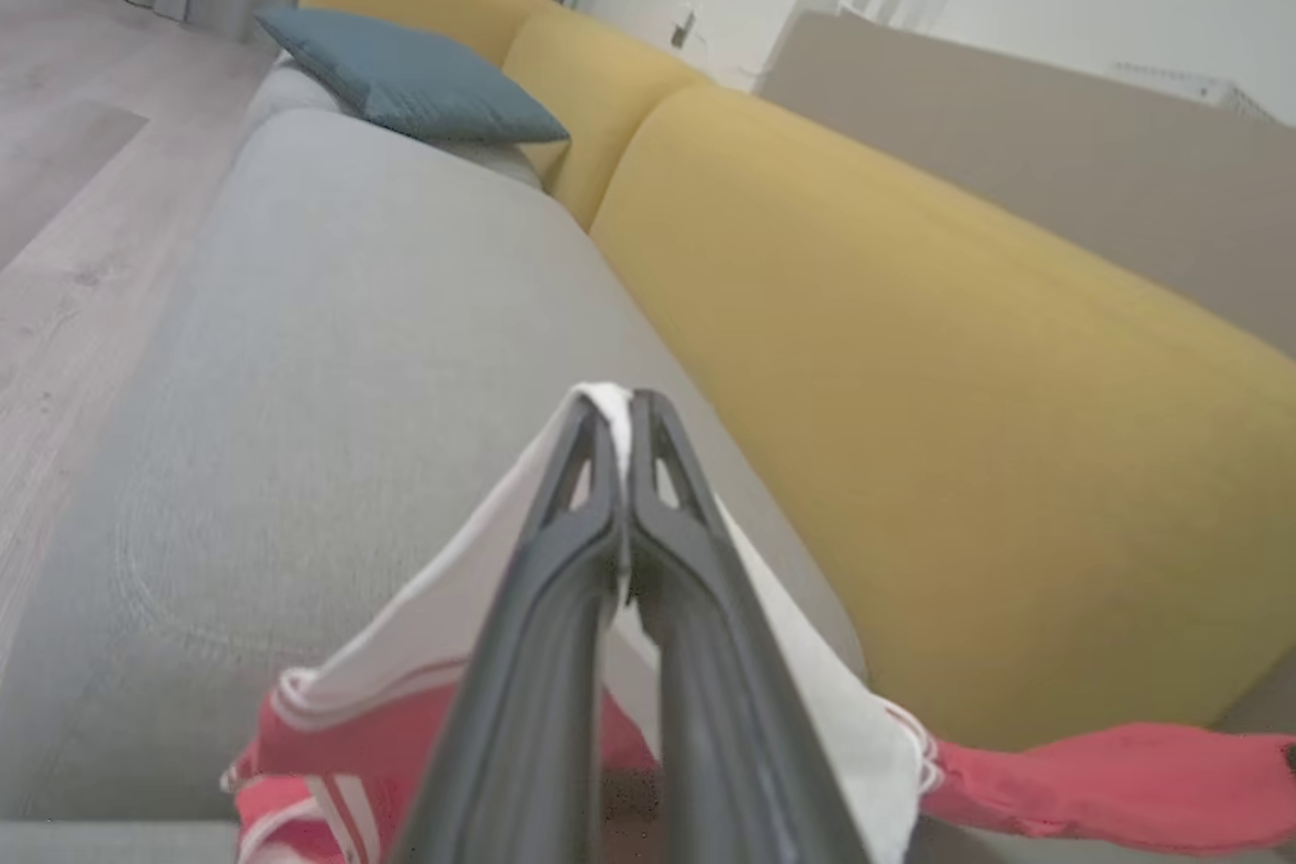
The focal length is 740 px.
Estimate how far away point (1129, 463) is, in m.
0.516
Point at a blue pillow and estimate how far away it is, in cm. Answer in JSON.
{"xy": [406, 84], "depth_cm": 135.4}
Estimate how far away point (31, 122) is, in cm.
154.4
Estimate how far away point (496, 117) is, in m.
1.473
